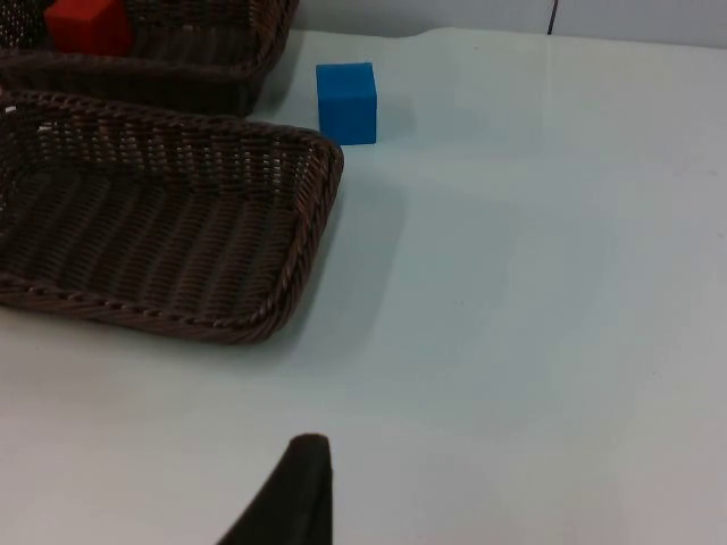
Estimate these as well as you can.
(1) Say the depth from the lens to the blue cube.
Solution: Approximately 22.5 in
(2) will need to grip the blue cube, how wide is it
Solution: Approximately 2.0 in
